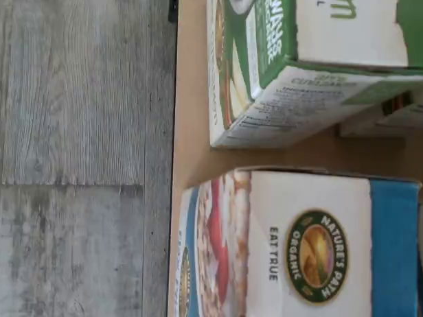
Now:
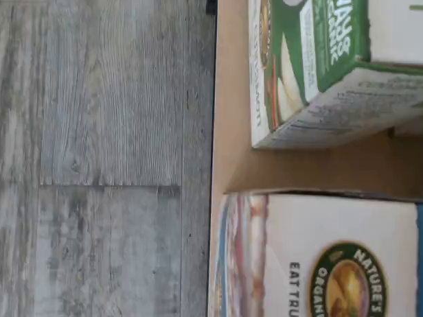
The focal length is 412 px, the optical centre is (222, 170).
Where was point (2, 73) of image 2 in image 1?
out of view
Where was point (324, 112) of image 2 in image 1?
[268, 108]
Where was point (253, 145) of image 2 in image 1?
[212, 143]
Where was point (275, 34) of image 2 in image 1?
[228, 40]
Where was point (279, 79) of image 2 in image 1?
[231, 80]
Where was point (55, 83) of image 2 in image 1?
[18, 84]
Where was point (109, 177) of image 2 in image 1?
[72, 176]
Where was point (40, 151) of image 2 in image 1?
[2, 151]
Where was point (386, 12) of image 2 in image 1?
[310, 19]
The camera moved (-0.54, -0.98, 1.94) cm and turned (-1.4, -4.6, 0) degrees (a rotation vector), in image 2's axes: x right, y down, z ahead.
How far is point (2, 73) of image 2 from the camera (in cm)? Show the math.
In image 1: out of view, so can't triangulate
Depth by eye ≈ 39.7 cm
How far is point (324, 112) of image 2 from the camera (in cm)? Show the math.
In image 1: (268, 108)
Lens distortion: small
Corrected for the turn = (268, 108) rotated by (1.4, 4.6, 0) degrees = (302, 97)
Parallax in x = 302 - 324 = -22 px
Pixels from centre = 302 - 222 = 80 px
Depth = (focal length × move right - pixels from centre × move ahead) / parallax = (412 × (-0.54) - 80 × 1.94) / (-22) = (-222.48 - 155.2) / (-22) = -377.68 / (-22) = 17.2 cm
